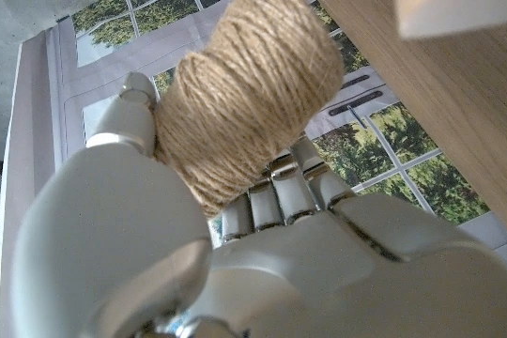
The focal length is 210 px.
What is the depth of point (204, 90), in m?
0.088
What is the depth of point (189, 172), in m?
0.096
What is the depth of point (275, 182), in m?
0.114
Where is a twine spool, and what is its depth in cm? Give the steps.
Location: (253, 85)
Opposite edges: (192, 52), (292, 141)
Apparent size = sqrt((292 - 192)**2 + (141 - 52)**2) = 134 px
Real size ~ 5.8 cm
Depth = focal length * real size / apparent size = 210 * 5.8 / 134 = 9.1 cm
